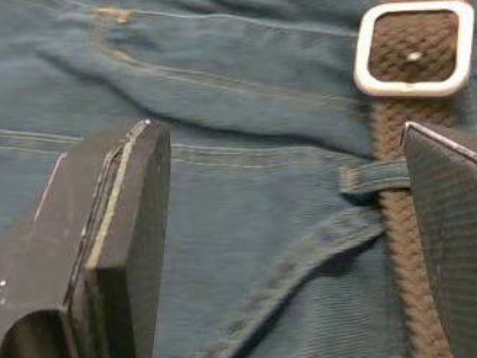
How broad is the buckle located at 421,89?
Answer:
0.044 metres.
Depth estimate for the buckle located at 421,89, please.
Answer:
0.219 metres.
